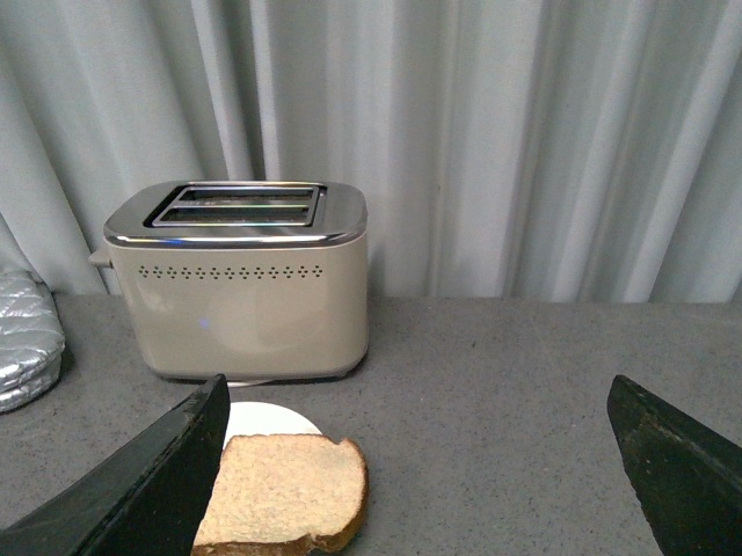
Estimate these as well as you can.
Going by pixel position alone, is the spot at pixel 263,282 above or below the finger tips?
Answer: The spot at pixel 263,282 appears above the finger tips in the image.
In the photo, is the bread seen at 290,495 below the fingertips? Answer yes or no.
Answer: Yes.
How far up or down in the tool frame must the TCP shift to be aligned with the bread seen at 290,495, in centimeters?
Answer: The up/down offset of the bread seen at 290,495 from the tool axis, in the gripper's frame, is 25.6 cm down.
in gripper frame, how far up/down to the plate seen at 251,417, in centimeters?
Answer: In gripper coordinates, the vertical correction needed to align with the plate seen at 251,417 is 26.9 cm down.
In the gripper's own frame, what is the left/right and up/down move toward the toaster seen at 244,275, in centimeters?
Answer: Shift 12.7 cm to the left and 13.7 cm down.
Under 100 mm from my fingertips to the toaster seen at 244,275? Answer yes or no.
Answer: No.
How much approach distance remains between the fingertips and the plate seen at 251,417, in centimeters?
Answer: Around 24.8 cm to go.
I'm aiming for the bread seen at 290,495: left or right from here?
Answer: Easy: left.
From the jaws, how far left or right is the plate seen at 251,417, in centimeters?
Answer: Probably 12.7 cm to the left.
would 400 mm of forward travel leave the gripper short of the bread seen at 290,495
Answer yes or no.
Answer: No.
